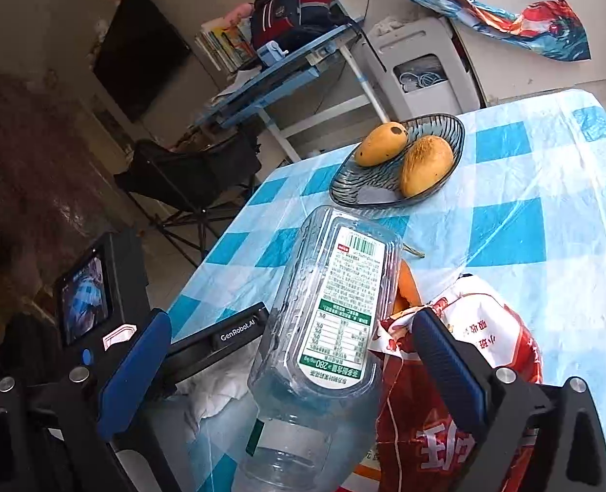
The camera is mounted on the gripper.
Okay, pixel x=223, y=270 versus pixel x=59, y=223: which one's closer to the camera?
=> Pixel x=223, y=270 is closest.
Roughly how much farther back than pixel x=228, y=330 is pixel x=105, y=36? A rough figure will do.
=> Roughly 133 cm farther from the camera.
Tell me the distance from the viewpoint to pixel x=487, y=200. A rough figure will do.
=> About 20 cm.
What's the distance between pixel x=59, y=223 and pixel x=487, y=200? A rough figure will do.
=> Approximately 494 cm.
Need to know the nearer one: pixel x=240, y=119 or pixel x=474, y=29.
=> pixel x=474, y=29
